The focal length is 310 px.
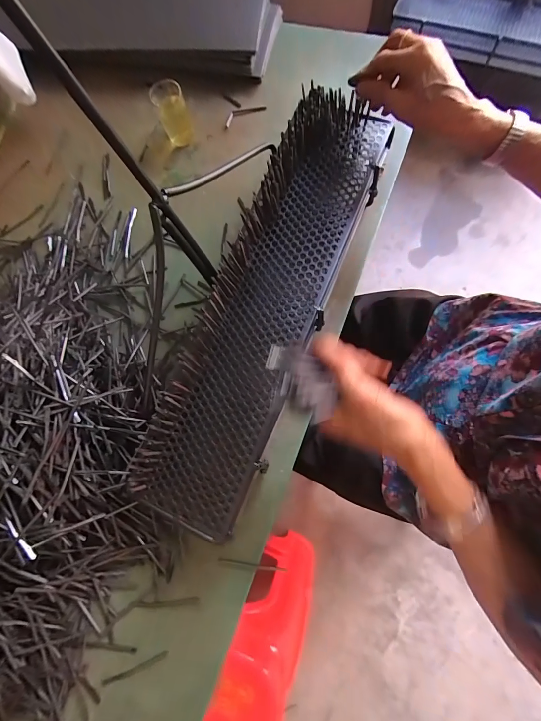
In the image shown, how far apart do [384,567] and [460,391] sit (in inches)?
32.99

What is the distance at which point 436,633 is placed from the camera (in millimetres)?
889

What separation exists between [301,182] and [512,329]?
0.34 m

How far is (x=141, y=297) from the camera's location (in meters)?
0.53

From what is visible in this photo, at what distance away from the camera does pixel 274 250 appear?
0.43 m

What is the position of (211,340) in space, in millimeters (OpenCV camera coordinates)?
(-79, -26, 412)

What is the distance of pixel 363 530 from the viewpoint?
98.6cm

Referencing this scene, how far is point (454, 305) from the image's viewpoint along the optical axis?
0.48 m

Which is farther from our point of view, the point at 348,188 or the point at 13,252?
the point at 13,252

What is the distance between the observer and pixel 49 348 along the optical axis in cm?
40.0

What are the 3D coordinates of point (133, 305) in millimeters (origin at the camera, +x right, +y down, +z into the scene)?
(-232, -94, 525)

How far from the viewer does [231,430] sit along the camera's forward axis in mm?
375

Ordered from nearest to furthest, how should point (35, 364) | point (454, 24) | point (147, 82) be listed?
point (35, 364) < point (147, 82) < point (454, 24)

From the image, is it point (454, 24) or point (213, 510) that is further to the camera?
point (454, 24)

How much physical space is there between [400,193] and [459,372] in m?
0.92

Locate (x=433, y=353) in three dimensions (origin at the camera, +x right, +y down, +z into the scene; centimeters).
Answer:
(25.1, -1.1, 47.9)

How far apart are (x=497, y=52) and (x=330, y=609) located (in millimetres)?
1690

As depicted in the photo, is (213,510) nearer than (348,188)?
Yes

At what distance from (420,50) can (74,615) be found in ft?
2.68

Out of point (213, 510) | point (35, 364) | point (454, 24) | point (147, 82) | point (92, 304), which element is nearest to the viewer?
point (213, 510)

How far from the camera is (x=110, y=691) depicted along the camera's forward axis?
1.372 ft

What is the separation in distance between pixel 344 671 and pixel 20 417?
1.13 m

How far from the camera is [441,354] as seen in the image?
18.18 inches
